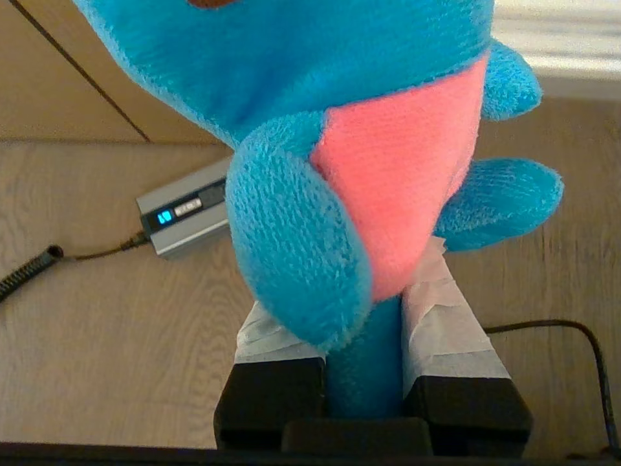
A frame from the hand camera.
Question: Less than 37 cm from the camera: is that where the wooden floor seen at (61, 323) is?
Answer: No.

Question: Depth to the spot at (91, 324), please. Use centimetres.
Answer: 65.1 cm.

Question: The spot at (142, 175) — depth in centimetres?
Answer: 69.9 cm.

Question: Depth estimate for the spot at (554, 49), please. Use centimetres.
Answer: 65.2 cm.

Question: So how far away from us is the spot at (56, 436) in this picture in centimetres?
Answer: 61.4 cm.

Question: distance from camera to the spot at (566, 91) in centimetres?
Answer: 69.6 cm.

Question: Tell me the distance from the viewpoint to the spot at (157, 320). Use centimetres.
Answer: 64.8 cm.

